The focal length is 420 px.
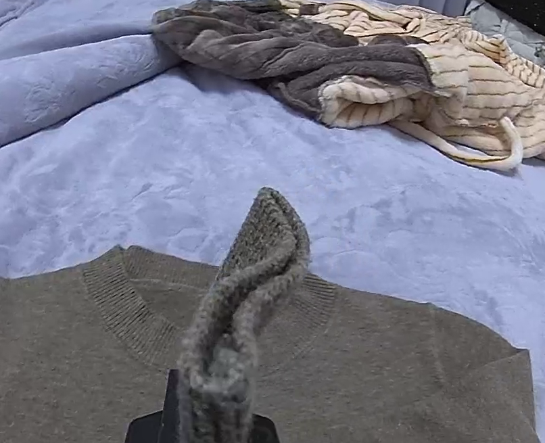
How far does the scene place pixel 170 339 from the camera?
0.26 m

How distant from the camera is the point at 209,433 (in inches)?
2.39

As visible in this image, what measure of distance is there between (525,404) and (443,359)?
0.08 meters

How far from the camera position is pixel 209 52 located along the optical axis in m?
0.51

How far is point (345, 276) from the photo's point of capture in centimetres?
32.2

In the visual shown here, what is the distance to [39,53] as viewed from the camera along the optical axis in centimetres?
47.9

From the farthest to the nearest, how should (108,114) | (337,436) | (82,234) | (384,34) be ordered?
(384,34) → (108,114) → (82,234) → (337,436)

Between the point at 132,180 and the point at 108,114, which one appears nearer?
the point at 132,180

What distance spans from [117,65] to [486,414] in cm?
54.7

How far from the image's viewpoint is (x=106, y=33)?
1.715 ft

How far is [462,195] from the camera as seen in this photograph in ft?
1.34

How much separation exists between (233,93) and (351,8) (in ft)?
1.37

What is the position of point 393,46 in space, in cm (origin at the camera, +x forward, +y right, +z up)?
(45.2, 14.9, 20.9)

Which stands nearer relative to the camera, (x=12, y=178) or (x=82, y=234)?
(x=82, y=234)

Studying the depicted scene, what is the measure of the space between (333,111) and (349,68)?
0.193 feet

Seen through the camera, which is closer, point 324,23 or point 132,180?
point 132,180

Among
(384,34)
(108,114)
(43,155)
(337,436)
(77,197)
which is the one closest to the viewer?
(337,436)

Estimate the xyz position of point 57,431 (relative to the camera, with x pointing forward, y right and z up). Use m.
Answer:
(0.193, -0.120, -0.119)

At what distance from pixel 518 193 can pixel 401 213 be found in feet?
0.68

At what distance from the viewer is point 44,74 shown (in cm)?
42.3

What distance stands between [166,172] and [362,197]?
0.18 m

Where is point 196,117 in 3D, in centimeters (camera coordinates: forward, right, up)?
(47.4, -8.5, 12.3)

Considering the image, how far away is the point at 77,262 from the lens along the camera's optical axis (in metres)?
0.29
